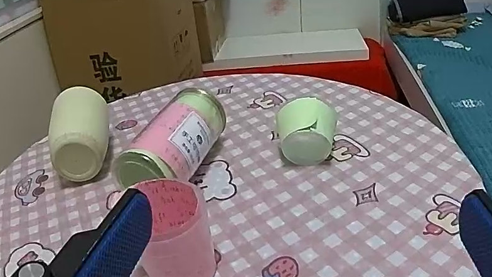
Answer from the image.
Which fits the blank to make this false, farther from or closer to: 'the pink cup seen at (177, 238) is ___ the camera than the pink-labelled jar'?
Farther from.
If the cream cup seen at (79, 134) drifted to the right in the image and the pink-labelled jar didn't move, would the two get closer horizontally?
Yes.
Suppose someone pokes the pink-labelled jar so it slides left in the picture; does it go toward the centre or away from the centre of the frame?
Away from the centre.
Does moving the small green cup seen at (306, 130) a short way to the right in the image take it farther from the pink cup seen at (177, 238)?
Yes.
If the image is split into two equal columns numbered 0 and 1 from the left, which holds the cream cup seen at (79, 134), column 0 or column 1?
Column 0.
